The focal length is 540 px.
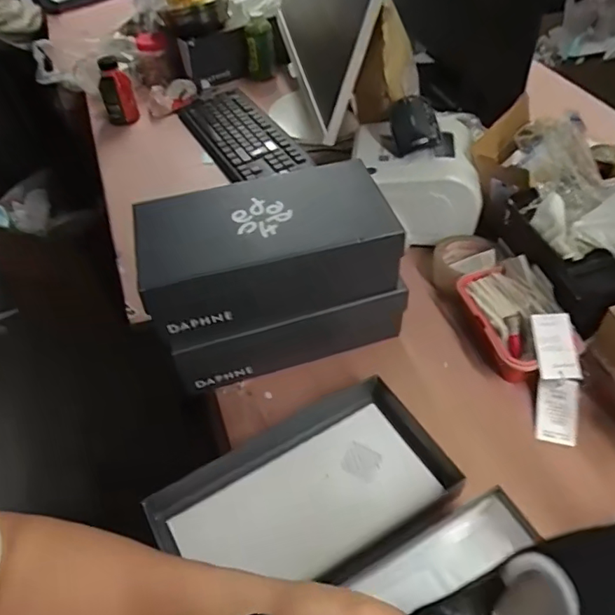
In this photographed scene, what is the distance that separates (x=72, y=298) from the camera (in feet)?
5.54

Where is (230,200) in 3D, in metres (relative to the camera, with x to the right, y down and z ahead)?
(-0.091, -0.126, 0.639)

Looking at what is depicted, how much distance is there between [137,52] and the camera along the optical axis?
1145mm

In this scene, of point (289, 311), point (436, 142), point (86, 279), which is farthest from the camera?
point (86, 279)

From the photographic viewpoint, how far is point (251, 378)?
702 millimetres

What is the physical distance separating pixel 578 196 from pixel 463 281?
184mm

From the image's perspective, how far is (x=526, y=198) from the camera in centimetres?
77.6

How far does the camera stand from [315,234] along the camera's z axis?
0.61 meters

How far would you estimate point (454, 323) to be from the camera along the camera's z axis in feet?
2.41

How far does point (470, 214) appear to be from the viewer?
808 mm

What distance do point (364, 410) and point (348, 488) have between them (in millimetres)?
100

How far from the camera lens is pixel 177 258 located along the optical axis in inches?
23.31

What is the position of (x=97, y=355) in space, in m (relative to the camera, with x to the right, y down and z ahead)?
(-0.664, 0.152, 1.718)

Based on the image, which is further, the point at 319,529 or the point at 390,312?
the point at 390,312

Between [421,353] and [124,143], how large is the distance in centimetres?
85.8

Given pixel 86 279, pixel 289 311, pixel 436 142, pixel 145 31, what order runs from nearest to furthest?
pixel 289 311, pixel 436 142, pixel 145 31, pixel 86 279

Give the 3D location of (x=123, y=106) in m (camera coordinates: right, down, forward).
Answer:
(-0.359, -0.393, 1.058)

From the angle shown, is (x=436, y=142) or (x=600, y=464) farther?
(x=436, y=142)

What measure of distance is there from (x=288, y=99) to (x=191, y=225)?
2.163 feet

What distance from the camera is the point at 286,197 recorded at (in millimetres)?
648

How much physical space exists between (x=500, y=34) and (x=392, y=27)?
6.86 inches

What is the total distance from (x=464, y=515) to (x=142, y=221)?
0.46 m

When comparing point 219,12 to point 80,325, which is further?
point 80,325
